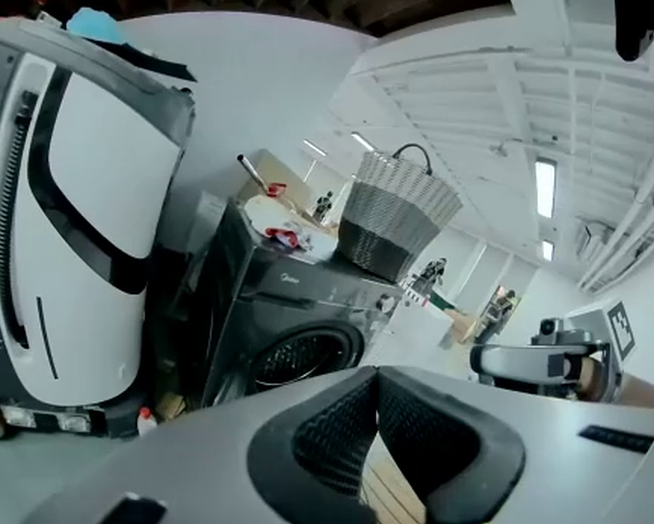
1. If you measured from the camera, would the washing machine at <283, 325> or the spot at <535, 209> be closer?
the washing machine at <283, 325>
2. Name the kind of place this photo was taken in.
A large indoor workshop or lab space
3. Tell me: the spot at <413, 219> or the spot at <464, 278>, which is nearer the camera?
the spot at <413, 219>
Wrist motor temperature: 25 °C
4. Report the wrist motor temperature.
The wrist motor temperature is 25 °C.
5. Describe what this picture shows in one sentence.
A tilted wide-angle view from a gripper shows a dark front-loading washing machine with a woven basket on top, next to a large white and black machine in a bright room.
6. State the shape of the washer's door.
The washer's door is round.
